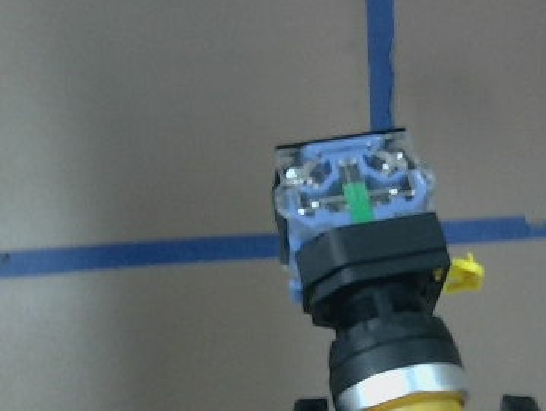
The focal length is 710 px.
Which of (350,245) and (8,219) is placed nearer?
(350,245)

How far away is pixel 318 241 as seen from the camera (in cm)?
15.9

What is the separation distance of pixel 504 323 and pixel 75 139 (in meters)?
0.175

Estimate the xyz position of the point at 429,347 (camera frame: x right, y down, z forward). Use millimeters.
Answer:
(32, 29, 142)

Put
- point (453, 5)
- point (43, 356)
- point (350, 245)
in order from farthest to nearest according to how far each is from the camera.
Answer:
point (43, 356)
point (453, 5)
point (350, 245)

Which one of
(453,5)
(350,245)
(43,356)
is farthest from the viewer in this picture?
(43,356)

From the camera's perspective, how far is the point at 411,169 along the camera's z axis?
16.8cm

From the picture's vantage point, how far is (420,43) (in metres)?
0.254

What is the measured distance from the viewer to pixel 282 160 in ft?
0.577

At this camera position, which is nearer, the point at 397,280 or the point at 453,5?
the point at 397,280

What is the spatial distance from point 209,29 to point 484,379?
17.0 centimetres

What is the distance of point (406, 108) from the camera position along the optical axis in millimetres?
258

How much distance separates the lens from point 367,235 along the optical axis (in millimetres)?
155

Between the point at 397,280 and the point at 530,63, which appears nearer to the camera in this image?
the point at 397,280

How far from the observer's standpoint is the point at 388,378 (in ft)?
0.454

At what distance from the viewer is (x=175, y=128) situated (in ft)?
0.858

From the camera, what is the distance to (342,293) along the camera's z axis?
153 mm

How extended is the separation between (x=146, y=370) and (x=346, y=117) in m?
0.123

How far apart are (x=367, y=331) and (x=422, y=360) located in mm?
14

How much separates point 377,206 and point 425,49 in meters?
0.110

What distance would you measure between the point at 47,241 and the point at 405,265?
0.161 meters

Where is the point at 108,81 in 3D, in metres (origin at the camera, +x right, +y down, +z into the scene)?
(-0.056, -0.042, 0.260)

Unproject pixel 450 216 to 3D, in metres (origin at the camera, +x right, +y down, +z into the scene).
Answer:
(0.067, 0.004, 0.265)
